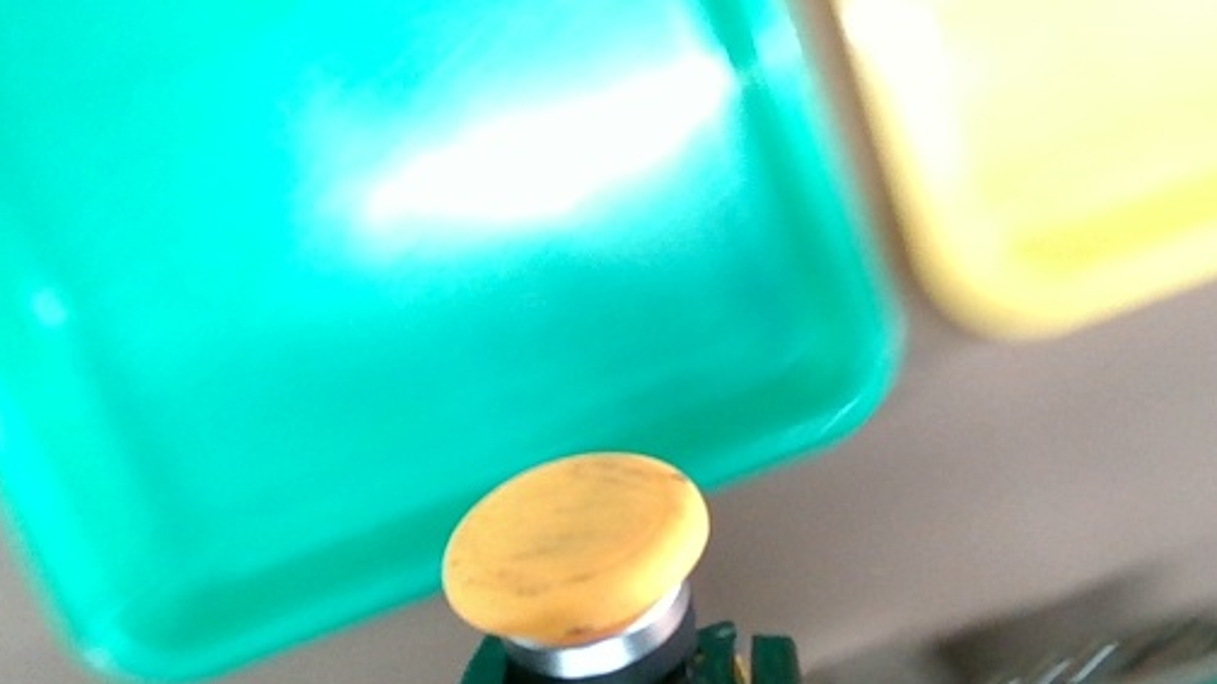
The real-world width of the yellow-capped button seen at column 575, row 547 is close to 0.037 metres.
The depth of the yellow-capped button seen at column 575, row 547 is 0.137 metres.
